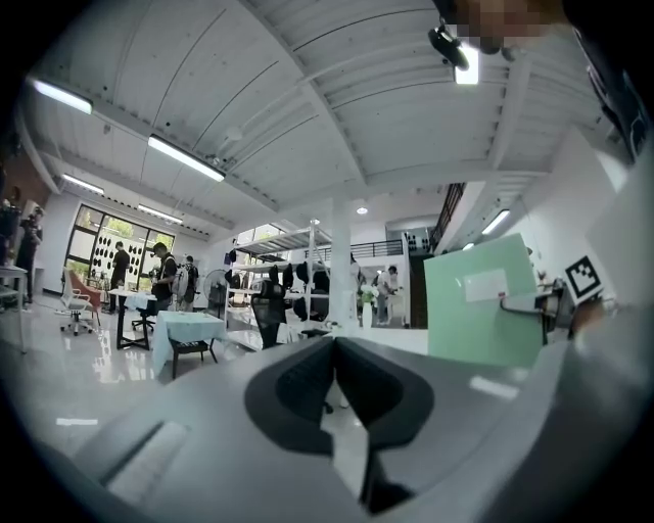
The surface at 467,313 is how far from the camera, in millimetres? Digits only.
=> 243
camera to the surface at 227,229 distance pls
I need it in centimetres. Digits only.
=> 384.6
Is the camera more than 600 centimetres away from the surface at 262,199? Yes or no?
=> no
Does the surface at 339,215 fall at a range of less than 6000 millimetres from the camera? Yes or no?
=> yes
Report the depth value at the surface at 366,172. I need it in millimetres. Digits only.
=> 2164
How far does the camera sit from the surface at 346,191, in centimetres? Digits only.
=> 238.5
